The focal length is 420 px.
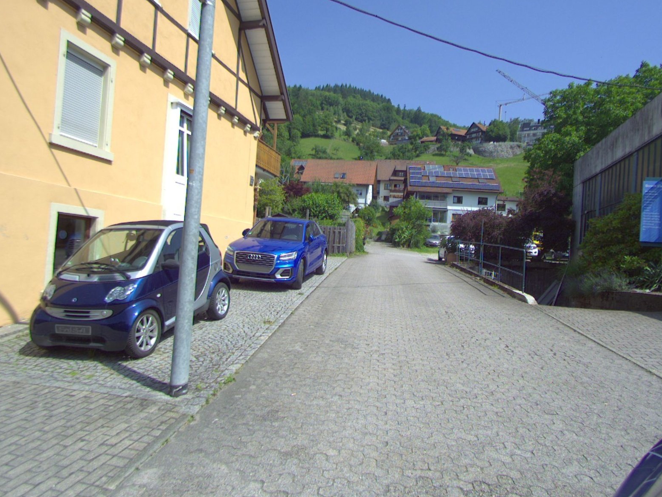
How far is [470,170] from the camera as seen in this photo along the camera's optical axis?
72.9m

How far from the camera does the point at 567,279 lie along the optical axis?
39.3ft

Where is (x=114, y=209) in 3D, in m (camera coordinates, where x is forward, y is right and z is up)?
(7.97, -4.14, 0.72)

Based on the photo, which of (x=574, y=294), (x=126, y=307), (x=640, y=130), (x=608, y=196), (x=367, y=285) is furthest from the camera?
(x=608, y=196)

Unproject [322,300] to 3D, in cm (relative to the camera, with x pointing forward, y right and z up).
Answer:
(828, -18, -98)

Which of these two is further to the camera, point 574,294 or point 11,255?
point 574,294

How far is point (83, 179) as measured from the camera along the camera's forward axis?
7320 millimetres

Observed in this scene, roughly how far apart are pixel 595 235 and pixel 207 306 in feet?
35.4

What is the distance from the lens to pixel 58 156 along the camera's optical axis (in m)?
6.79

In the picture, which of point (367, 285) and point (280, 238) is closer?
point (280, 238)

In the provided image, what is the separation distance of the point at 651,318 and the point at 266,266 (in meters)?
6.86

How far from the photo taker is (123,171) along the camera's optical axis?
26.8 ft

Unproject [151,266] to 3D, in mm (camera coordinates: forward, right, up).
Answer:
(5077, -2179, -207)

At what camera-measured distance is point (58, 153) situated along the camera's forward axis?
6784 mm

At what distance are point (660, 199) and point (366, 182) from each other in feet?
215

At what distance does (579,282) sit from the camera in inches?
453

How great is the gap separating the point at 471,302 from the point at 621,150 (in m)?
10.1

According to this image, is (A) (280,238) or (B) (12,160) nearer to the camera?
(B) (12,160)

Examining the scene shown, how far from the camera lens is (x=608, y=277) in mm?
10550

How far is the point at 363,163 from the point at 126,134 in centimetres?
7330

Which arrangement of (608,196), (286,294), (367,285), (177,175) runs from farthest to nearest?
(608,196) > (367,285) > (177,175) > (286,294)

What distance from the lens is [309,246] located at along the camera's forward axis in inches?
399

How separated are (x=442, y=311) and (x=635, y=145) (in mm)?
10403
